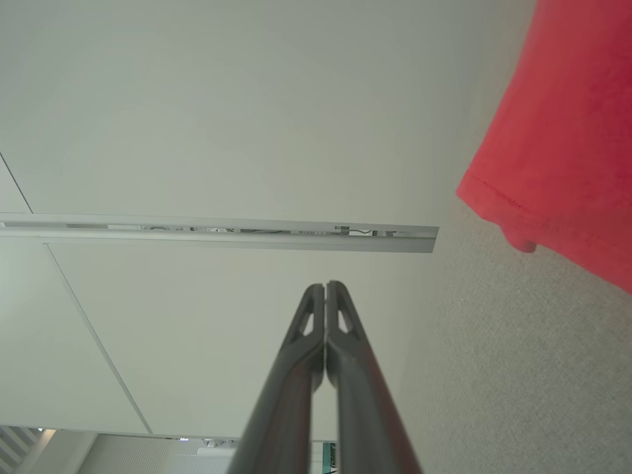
Okay, pixel (565, 175) versus pixel (571, 286): which one's closer to the camera? Format: JSON
=> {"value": "pixel (565, 175)"}
Work out how far the stitched hem is from the camera's viewpoint. Answer in cm. Format: JSON
=> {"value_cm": 13.5}
